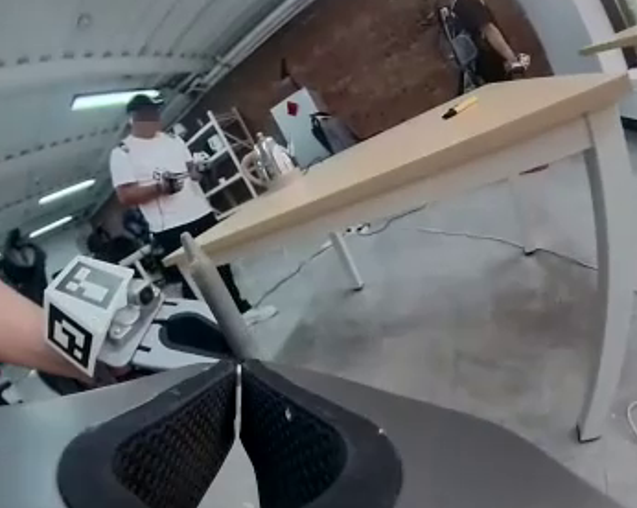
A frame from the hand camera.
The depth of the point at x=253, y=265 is 272 centimetres.
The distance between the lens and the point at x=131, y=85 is 247 centimetres.
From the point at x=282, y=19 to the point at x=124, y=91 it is 193 centimetres.
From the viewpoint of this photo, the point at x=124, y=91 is 208 centimetres away.
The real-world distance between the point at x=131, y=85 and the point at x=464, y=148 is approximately 372 centimetres.
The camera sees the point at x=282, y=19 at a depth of 249 centimetres.
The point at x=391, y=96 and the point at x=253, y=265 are 229 centimetres apart.
